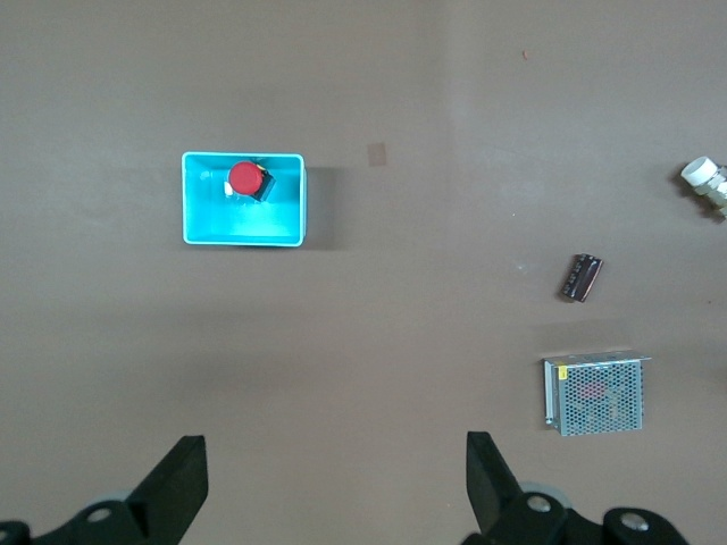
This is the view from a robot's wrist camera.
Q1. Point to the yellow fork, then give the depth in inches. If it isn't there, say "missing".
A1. missing

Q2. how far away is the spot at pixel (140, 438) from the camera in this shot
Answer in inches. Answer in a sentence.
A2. The camera is separated from the spot at pixel (140, 438) by 24.5 inches.

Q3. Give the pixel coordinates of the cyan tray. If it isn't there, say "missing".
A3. (290, 221)

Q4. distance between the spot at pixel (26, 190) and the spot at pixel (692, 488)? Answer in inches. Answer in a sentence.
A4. Going straight from the spot at pixel (26, 190) to the spot at pixel (692, 488) covers 40.1 inches.

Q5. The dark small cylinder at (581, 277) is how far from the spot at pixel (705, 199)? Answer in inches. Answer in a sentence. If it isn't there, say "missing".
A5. Between the spot at pixel (705, 199) and the dark small cylinder at (581, 277), the distance is 8.0 inches.

